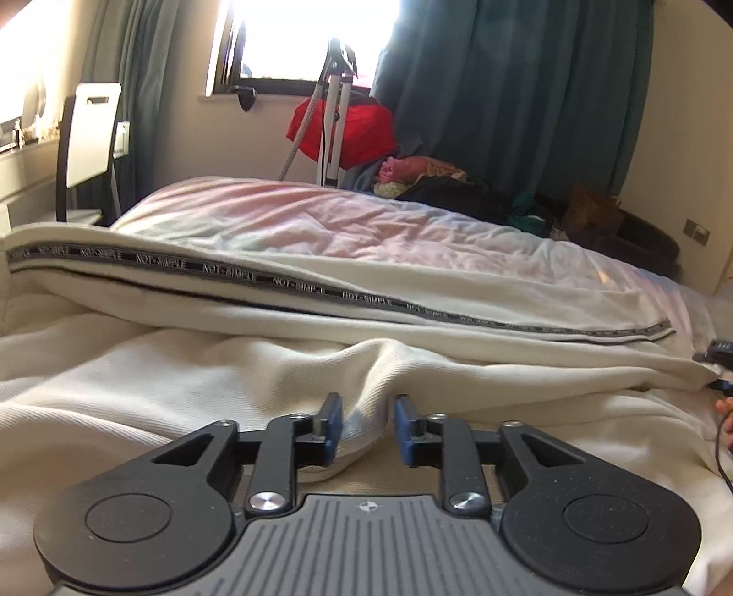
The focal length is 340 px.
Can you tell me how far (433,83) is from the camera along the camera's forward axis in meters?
1.243

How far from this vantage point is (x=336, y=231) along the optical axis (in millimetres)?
402

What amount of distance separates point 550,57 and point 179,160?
1.945 m

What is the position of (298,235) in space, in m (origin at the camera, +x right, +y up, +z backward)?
(-0.079, 0.093, -0.361)

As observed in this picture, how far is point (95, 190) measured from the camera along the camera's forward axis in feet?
3.321

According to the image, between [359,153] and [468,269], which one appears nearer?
[468,269]

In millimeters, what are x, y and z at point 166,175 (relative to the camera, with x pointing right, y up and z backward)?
(-1028, 731, -1386)

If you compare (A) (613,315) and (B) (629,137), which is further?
(B) (629,137)

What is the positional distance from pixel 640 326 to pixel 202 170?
175.0 cm

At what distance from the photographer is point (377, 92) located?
4.100 ft

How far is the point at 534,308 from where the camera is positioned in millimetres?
348

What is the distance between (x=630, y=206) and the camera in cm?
155.3

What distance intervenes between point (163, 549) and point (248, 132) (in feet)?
5.518

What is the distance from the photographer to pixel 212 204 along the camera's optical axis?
37.1 cm

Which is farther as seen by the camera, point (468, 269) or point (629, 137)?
point (629, 137)

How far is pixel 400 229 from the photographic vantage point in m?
0.464

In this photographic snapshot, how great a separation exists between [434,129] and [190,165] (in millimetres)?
1174

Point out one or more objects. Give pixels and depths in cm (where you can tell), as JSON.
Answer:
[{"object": "pink-tinted duvet", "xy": [320, 220], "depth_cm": 41.0}, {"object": "cream garment", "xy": [193, 366]}]
